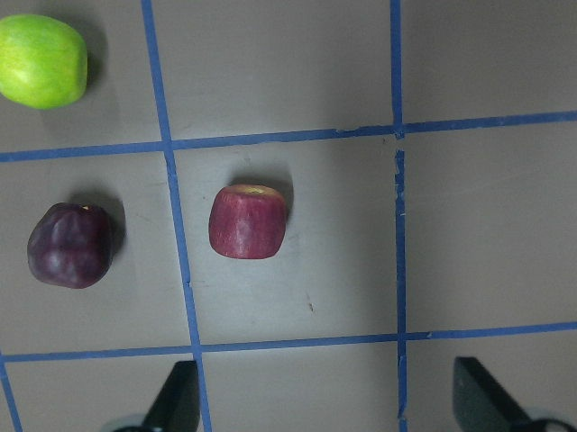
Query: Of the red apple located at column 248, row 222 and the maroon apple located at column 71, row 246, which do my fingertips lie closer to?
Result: The red apple
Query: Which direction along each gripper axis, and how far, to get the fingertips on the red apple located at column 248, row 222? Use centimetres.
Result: Left 5.3 centimetres, then up 2.7 centimetres, then forward 22.7 centimetres
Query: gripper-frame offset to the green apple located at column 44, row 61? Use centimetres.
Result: Left 22.3 centimetres, then up 16.7 centimetres, then forward 21.2 centimetres
